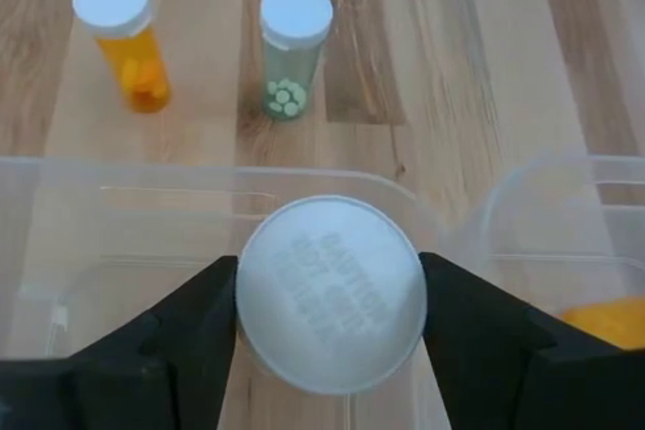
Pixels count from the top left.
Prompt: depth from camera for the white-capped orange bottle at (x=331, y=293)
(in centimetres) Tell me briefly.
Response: Looks like 9.4 cm.

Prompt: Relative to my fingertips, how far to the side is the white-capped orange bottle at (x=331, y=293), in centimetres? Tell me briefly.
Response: My estimate is 0.3 cm right.

